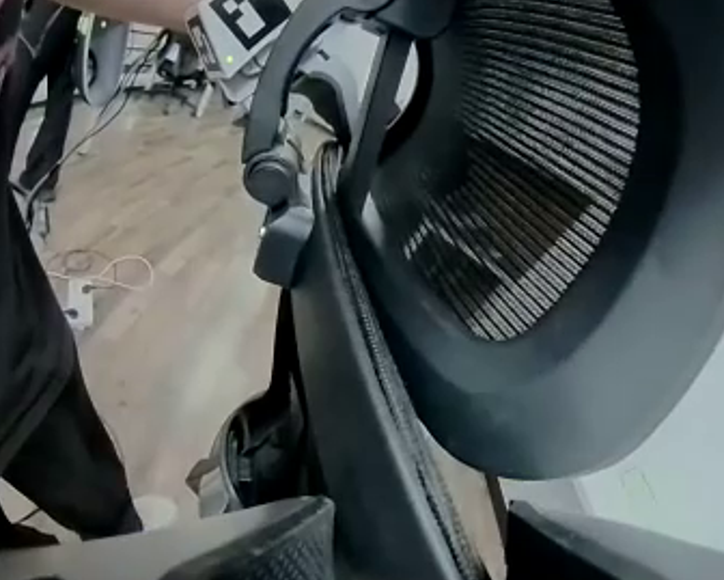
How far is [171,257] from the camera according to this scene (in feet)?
5.163

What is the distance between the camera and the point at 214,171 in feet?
8.324

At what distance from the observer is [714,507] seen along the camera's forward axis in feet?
1.654

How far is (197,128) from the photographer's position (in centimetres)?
305.9

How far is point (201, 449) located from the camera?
954 millimetres

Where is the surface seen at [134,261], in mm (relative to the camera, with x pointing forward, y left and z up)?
(1420, 1045, 154)

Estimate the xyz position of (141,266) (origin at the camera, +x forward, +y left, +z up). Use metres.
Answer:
(1.424, 1.013, 0.133)

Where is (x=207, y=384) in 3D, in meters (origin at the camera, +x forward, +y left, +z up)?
(1.157, 0.581, -0.333)

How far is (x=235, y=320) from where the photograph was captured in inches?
58.64

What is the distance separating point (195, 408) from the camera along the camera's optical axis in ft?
3.469

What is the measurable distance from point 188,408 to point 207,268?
817 millimetres

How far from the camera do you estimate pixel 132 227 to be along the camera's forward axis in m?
1.580

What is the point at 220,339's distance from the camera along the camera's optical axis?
135.9 cm
